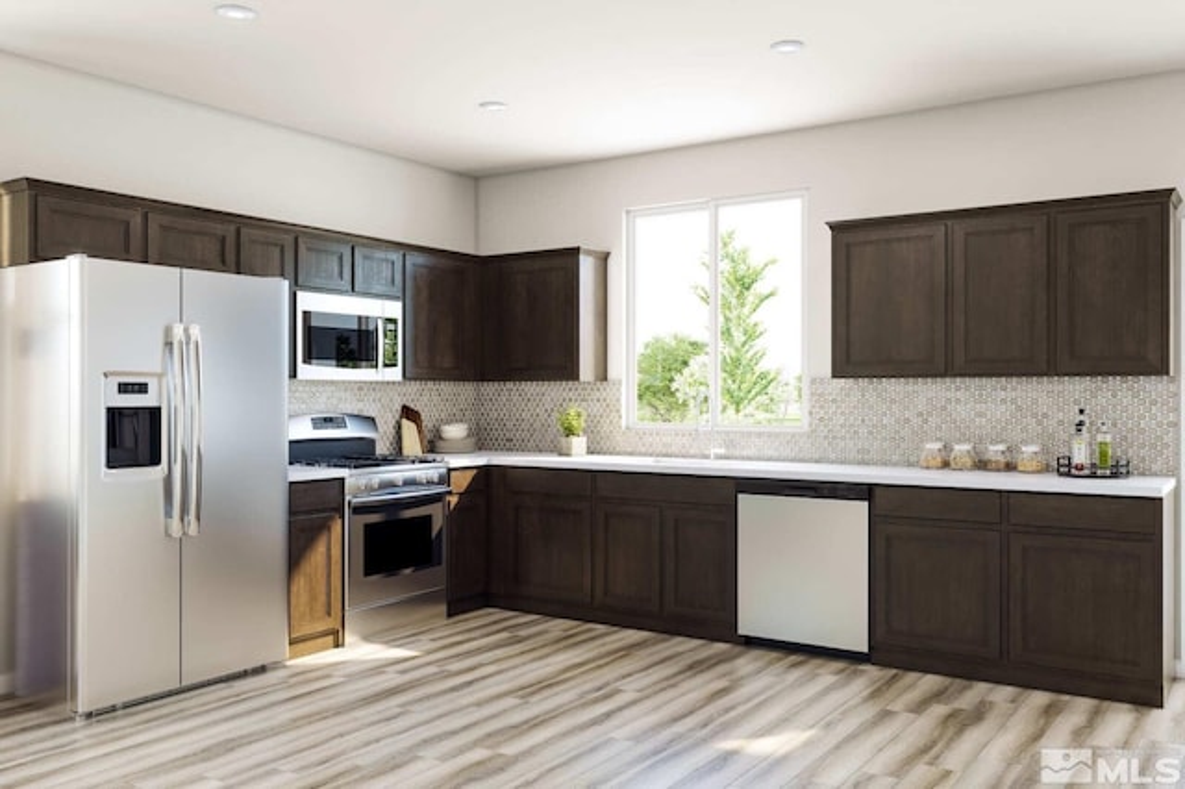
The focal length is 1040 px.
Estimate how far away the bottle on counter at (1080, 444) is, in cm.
472.3
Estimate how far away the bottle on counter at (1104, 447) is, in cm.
472.7
